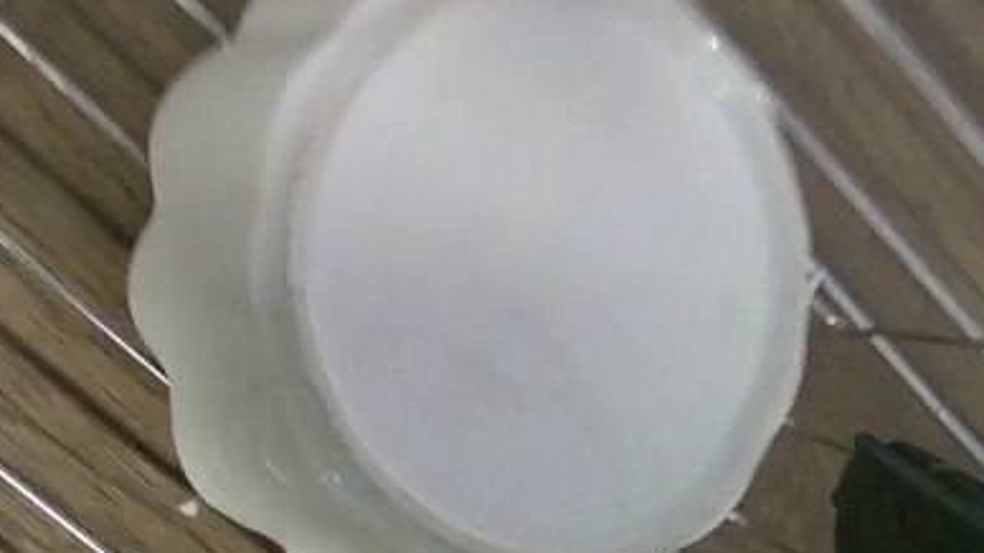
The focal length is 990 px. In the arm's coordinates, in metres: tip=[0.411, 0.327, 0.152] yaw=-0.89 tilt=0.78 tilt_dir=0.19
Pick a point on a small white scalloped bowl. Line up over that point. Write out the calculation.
Small white scalloped bowl: at (472, 254)
Going straight down, the gripper lands at: (117, 429)
Offset right in the picture ≈ 0.042 m
Offset up in the picture ≈ 0.031 m
Picture right, in the arm's axes = (cos(yaw), sin(yaw)) = (cos(-0.89), sin(-0.89)) = (0.629, -0.777)
Picture up, in the arm's axes = (-sin(yaw), cos(yaw)) = (0.777, 0.629)
Move = offset right × picture right + offset up × picture up = 0.042 × (0.629, -0.777) + 0.031 × (0.777, 0.629) = (0.051, -0.013) m
New position = tip + move = (0.411, 0.327) + (0.051, -0.013) = (0.462, 0.314) m
Distance to move = √(0.051² + (-0.013)²) = 0.053 m
Lined up to begin with (within 0.02 m)? 0.053 ≥ 0.02, so no
